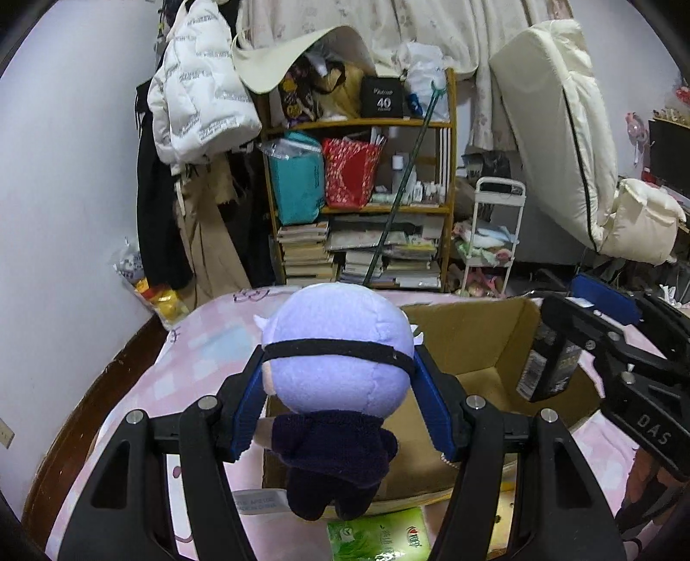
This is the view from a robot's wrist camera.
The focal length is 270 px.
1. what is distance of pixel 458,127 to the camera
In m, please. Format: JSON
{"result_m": 0.963}
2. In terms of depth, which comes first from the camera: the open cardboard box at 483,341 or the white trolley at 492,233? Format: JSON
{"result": "open cardboard box"}
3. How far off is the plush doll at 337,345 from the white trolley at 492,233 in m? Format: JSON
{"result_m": 0.970}
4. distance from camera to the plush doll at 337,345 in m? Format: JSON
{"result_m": 0.090}
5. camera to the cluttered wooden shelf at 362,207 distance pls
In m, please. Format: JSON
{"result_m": 0.944}
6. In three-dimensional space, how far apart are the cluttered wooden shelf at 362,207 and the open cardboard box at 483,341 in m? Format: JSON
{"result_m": 0.774}
